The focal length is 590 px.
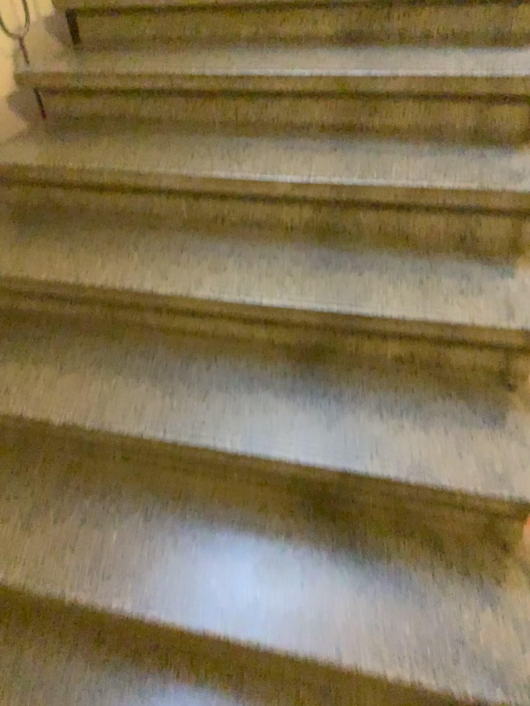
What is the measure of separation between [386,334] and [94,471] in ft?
2.51

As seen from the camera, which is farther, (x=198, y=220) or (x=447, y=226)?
(x=198, y=220)

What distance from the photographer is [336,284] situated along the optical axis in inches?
54.3

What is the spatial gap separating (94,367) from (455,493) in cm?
89

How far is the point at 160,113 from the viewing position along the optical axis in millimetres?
1802

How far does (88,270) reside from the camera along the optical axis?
5.09ft

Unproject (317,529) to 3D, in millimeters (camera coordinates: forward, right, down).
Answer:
(1252, 114, 390)

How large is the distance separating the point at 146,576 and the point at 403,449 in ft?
1.90

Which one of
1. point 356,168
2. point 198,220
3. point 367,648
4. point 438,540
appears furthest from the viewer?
point 198,220

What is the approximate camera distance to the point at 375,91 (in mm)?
1553

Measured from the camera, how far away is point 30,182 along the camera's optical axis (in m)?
1.80

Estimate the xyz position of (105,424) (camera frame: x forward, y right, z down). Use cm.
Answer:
(133, -36, 18)

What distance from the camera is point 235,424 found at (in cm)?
128

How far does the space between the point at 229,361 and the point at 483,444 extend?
0.61 m

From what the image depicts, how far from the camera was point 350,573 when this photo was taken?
116 cm

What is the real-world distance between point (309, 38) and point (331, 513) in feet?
4.75

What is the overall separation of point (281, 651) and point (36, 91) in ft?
5.87

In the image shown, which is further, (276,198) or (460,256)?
(276,198)

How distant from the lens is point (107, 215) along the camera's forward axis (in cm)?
172

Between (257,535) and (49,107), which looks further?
(49,107)

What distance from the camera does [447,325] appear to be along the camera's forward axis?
1.26 m

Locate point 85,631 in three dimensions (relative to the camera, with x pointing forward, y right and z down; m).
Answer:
(1.26, -0.38, 0.61)

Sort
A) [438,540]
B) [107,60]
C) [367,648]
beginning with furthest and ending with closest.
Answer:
[107,60] > [438,540] > [367,648]
